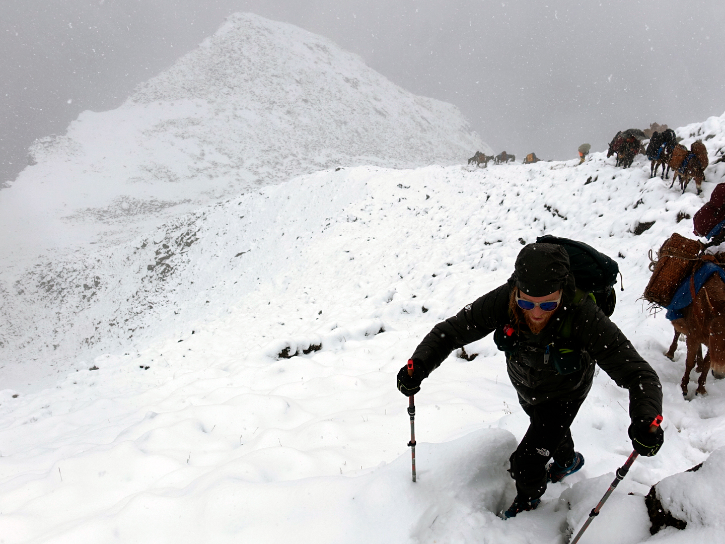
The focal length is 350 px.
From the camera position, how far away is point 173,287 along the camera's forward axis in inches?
777

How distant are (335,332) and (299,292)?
17.5 feet

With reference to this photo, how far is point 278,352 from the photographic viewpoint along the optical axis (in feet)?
26.3

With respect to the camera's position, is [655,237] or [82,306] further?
[82,306]

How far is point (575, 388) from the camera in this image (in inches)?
84.1

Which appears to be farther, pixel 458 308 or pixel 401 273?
pixel 401 273

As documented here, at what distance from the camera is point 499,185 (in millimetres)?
15828

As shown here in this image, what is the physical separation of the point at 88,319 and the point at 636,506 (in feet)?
83.9

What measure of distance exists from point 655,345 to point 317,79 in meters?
77.1

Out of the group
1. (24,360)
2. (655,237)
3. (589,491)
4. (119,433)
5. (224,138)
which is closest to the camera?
(589,491)

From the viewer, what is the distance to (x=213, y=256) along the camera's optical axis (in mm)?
20768

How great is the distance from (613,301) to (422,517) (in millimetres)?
2030

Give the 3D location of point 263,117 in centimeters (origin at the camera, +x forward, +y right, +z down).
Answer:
(5902, -1552, -2507)

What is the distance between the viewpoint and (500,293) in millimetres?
2226

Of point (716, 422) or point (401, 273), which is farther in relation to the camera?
point (401, 273)

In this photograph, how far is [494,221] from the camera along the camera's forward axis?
12.3 m

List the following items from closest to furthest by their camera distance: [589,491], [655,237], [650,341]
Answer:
[589,491] → [650,341] → [655,237]

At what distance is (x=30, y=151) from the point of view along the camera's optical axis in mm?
50868

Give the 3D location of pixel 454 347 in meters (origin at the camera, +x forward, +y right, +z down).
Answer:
(2.37, 0.66, 0.53)

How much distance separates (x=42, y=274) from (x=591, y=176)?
111 ft

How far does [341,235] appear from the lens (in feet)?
55.7

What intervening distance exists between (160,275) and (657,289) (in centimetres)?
2314

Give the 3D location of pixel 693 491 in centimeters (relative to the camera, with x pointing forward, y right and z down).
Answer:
(156, 168, 111)
